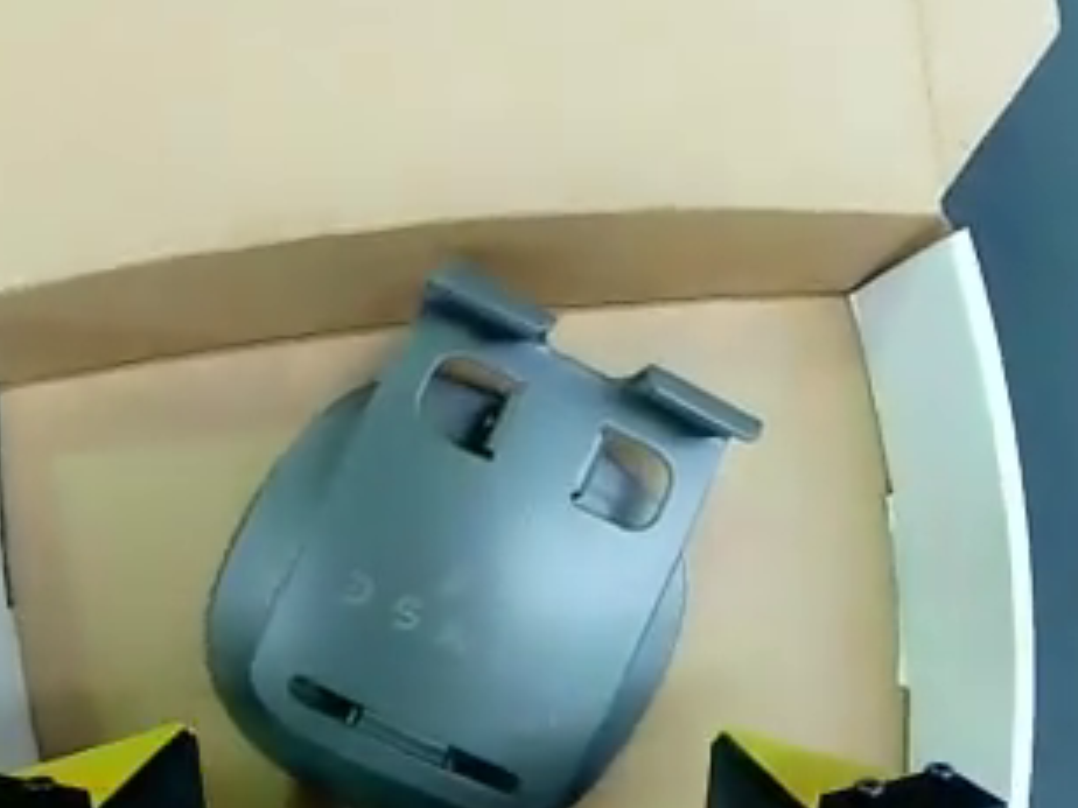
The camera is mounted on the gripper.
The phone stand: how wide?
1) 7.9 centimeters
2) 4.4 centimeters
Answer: 1)
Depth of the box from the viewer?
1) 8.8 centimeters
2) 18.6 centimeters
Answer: 1)
